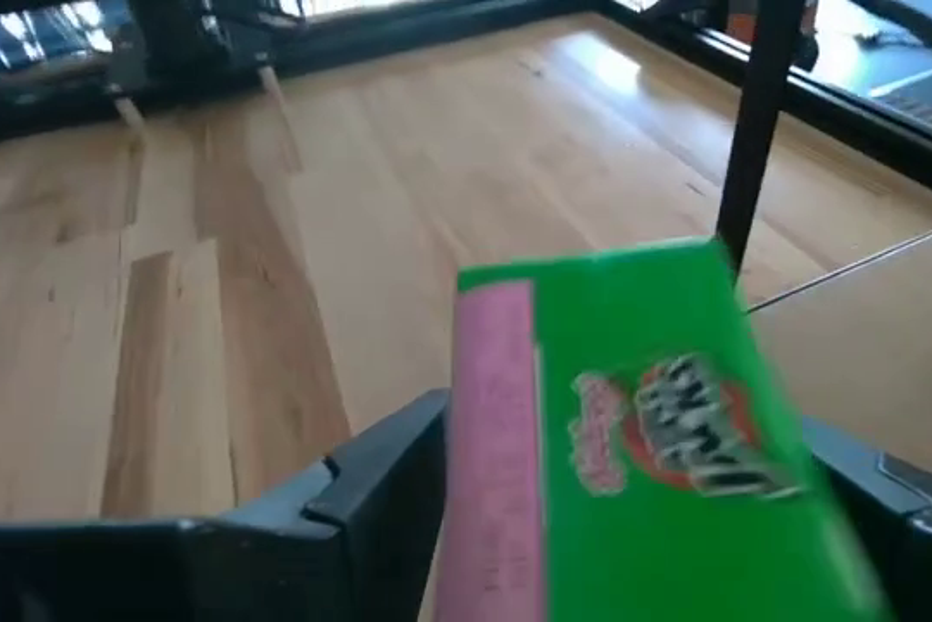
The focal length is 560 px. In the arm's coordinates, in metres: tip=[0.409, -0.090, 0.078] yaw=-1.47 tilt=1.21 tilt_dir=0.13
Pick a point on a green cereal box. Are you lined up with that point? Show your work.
Green cereal box: pixel (642, 508)
Spot straight below the gripper: (591, 407)
Error right in the picture ≈ 0.004 m
Error up in the picture ≈ -0.038 m
Picture right, in the arm's axes = (cos(yaw), sin(yaw)) = (cos(-1.47), sin(-1.47)) = (0.101, -0.995)
Picture up, in the arm's axes = (-sin(yaw), cos(yaw)) = (0.995, 0.101)
Move = error right × picture right + error up × picture up = 0.004 × (0.101, -0.995) + (-0.038) × (0.995, 0.101) = (-0.037, -0.008) m
New position = tip + move = (0.409, -0.090) + (-0.037, -0.008) = (0.372, -0.098) m
Distance to move = √((-0.037)² + (-0.008)²) = 0.038 m
Lined up (within 0.02 m)? 0.038 ≥ 0.02, so no
